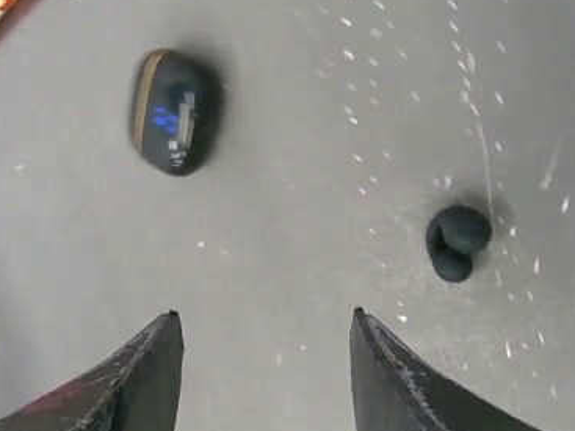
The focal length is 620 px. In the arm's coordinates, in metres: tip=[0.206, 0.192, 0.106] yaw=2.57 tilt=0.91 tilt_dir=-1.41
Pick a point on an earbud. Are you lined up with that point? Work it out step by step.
Earbud: at (458, 234)
Where the gripper would land if it went straight down: (434, 257)
Offset right in the picture ≈ 0.009 m
Offset up in the picture ≈ 0.010 m
Picture right, in the arm's axes = (cos(yaw), sin(yaw)) = (cos(2.57), sin(2.57)) = (-0.841, 0.541)
Picture up, in the arm's axes = (-sin(yaw), cos(yaw)) = (-0.541, -0.841)
Move = offset right × picture right + offset up × picture up = 0.009 × (-0.841, 0.541) + 0.010 × (-0.541, -0.841) = (-0.013, -0.004) m
New position = tip + move = (0.206, 0.192) + (-0.013, -0.004) = (0.193, 0.188) m
Length of the move = √((-0.013)² + (-0.004)²) = 0.014 m
Lined up (within 0.02 m)? 0.014 < 0.02, so yes
